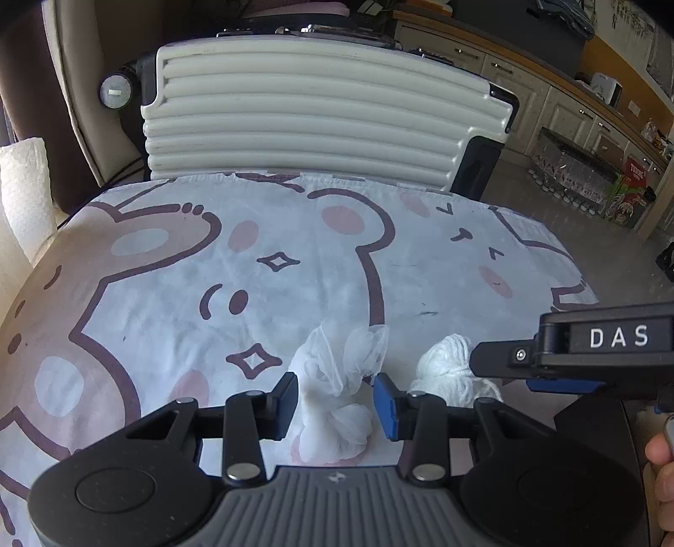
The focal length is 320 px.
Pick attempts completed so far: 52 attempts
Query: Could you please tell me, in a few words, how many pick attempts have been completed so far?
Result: 52 attempts
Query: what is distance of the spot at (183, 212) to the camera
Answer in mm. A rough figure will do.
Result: Somewhere near 305 millimetres.
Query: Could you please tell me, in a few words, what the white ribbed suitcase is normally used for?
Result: carrying belongings when travelling
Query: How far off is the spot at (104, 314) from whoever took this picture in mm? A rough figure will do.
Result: It's roughly 213 millimetres from the lens.
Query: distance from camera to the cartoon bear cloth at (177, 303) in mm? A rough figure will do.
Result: It's 231 millimetres away.
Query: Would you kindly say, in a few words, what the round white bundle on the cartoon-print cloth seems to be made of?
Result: yarn or string
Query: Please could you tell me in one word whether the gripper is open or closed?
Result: open
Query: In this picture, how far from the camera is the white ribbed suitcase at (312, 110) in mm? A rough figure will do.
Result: The white ribbed suitcase at (312, 110) sits about 309 millimetres away.
